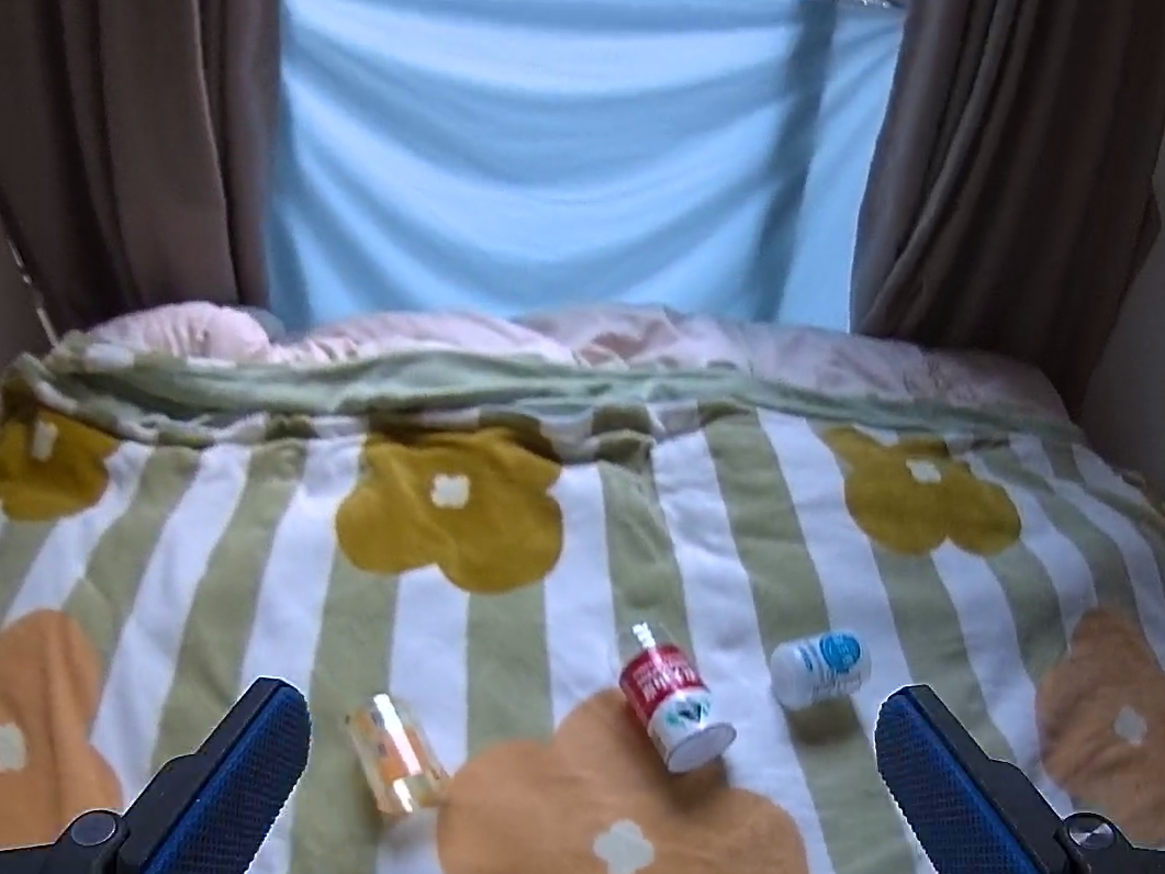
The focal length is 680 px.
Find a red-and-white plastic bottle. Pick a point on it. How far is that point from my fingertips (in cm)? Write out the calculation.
Where the fingertips would meet: at (596, 683), depth ~ 13.1 cm
Red-and-white plastic bottle: at (673, 699), depth ~ 50.6 cm
Ahead = object depth - fingertip depth = 50.6 - 13.1 = 37.5 cm
Right of the fingertips ~ 5.8 cm
Down from the fingertips ~ 11.4 cm
Distance = sqrt(ahead**2 + right**2 + down**2) = sqrt(37.5**2 + 5.8**2 + 11.4**2) = 39.6 cm
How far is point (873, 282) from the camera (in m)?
1.137
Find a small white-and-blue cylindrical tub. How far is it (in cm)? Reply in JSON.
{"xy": [816, 667], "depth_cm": 54.3}
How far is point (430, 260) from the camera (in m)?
1.117
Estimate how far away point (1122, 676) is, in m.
0.589
